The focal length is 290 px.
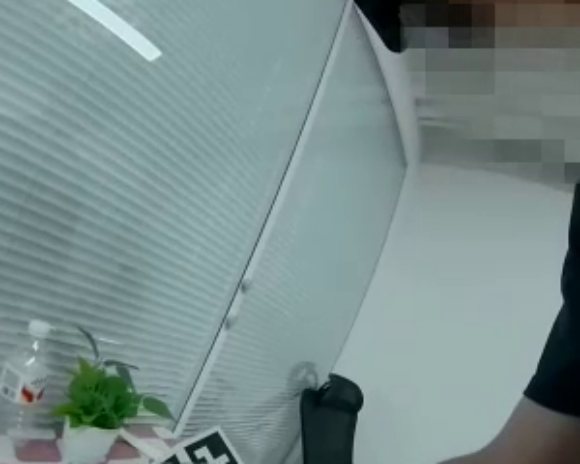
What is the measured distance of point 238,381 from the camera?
34.11 inches

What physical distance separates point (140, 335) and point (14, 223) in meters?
0.345

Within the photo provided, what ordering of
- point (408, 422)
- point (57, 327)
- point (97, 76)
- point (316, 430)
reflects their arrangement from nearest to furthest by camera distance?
point (57, 327) → point (97, 76) → point (316, 430) → point (408, 422)

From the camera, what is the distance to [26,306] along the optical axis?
0.330 meters

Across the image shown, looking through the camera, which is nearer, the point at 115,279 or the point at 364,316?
the point at 115,279

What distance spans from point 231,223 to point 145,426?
0.557 m

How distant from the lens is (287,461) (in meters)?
1.489

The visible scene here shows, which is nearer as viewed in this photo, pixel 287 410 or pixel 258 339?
pixel 258 339

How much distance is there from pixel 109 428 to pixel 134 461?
15.0 centimetres

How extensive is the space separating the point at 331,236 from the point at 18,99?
1101 mm

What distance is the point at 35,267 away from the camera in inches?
13.64

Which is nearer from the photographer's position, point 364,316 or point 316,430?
point 316,430

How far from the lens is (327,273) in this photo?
50.40 inches

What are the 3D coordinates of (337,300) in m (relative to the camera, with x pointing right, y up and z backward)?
(0.234, -0.318, -1.441)

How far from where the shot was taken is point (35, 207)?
34.6 centimetres

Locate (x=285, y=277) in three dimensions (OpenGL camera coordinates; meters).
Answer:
(-0.013, -0.148, -0.989)

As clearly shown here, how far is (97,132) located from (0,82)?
6.83 inches

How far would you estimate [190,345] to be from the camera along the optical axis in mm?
662

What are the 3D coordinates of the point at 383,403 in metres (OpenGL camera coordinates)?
(0.583, -0.897, -1.518)

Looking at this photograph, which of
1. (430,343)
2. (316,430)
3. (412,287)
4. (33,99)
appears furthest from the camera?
(412,287)

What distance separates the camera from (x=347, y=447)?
4.463 ft

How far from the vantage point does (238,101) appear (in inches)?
27.88

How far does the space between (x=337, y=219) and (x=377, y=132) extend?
0.583m
